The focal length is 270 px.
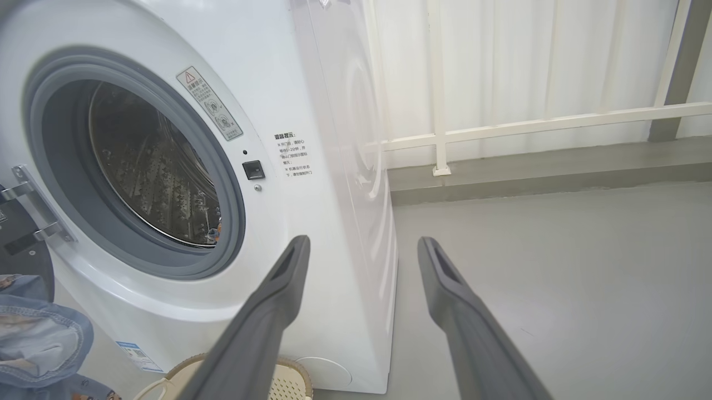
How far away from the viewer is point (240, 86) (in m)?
0.259

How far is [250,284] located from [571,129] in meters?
1.372

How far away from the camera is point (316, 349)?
1.514 feet

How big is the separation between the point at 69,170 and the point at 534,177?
4.224ft

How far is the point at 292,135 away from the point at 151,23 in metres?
0.176

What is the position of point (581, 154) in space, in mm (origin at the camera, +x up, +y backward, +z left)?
(286, -1103, -952)

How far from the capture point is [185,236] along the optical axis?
53.6 centimetres

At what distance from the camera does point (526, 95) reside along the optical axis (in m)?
1.038

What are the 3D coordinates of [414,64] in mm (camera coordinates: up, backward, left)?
(618, -1050, -237)

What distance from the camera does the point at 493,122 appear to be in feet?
3.619

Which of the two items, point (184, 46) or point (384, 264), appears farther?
point (384, 264)

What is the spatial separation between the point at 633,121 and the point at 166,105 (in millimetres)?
1588

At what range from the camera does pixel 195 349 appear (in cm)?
54.1

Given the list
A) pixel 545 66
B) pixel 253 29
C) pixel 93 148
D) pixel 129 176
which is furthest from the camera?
pixel 545 66

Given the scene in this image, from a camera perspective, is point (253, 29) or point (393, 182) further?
point (393, 182)

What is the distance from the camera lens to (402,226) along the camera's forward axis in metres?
1.032

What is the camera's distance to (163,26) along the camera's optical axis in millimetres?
254

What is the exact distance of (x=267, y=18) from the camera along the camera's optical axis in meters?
0.226

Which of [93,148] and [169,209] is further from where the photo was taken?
[169,209]

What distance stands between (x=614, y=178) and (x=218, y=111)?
128.3cm

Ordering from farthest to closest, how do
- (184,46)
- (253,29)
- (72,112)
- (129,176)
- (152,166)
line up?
(152,166)
(129,176)
(72,112)
(184,46)
(253,29)

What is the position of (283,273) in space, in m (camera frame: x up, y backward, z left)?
(-0.016, -0.087, 0.022)

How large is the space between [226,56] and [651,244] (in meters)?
1.064
